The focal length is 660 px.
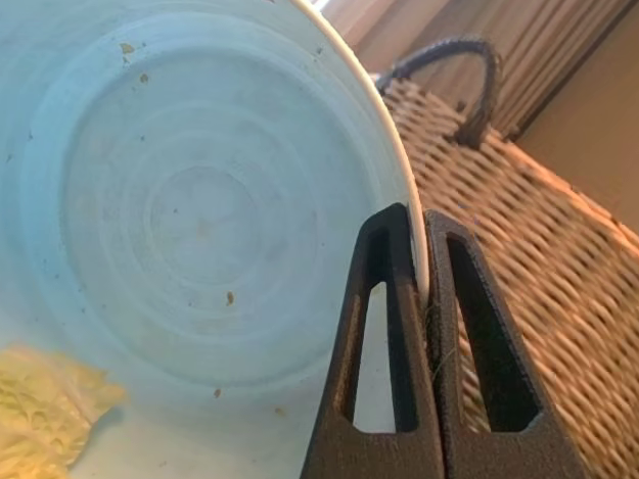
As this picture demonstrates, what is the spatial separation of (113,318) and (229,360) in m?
0.034

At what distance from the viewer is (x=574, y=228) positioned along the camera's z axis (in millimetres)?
448

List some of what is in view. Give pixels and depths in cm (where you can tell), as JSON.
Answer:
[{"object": "pale blue plate", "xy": [113, 220]}, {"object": "wicker basket", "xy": [575, 291], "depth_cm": 45.1}]

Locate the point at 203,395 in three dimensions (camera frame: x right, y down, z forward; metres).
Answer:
(-0.033, 0.044, 0.187)

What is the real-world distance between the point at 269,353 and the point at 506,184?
12.80 inches

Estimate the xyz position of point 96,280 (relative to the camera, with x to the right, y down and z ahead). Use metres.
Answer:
(-0.061, 0.011, 0.184)

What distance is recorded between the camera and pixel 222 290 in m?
0.181

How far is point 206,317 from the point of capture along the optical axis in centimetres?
18.4

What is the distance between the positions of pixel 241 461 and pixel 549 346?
0.334 m

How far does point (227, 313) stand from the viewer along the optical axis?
0.598 ft

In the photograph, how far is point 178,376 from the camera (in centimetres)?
18.8

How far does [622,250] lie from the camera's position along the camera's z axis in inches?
17.17

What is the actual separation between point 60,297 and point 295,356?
0.217ft

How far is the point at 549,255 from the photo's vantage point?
45.6cm

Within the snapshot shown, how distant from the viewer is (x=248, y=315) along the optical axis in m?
0.181
